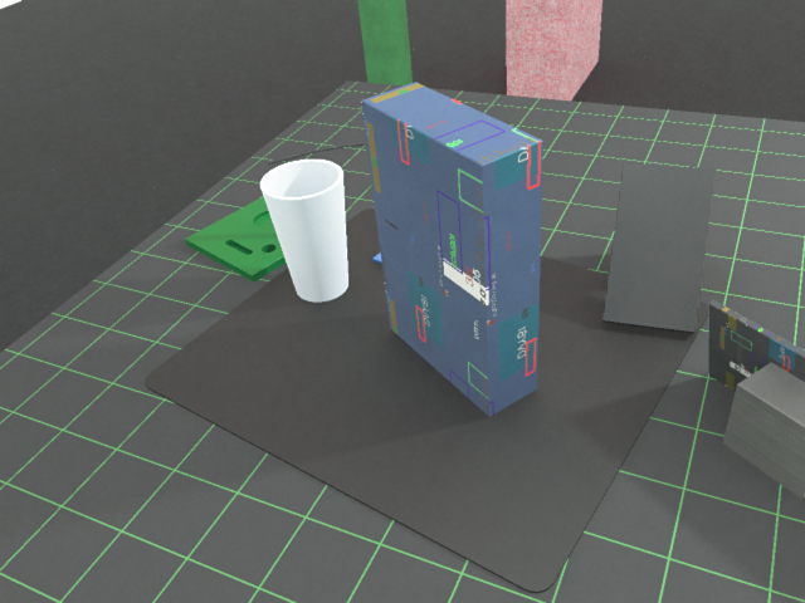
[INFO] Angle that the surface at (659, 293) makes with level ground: 47 deg
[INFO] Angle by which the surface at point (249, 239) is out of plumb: 90 deg
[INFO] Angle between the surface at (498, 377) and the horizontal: 90 deg
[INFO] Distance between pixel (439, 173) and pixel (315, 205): 17 cm
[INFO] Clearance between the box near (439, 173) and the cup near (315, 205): 6 cm
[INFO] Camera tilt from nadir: 53 deg
